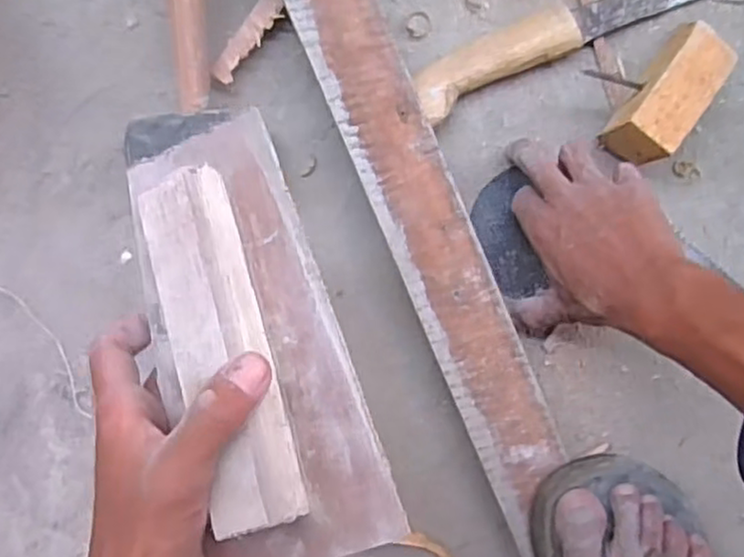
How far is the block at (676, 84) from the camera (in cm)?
50.1
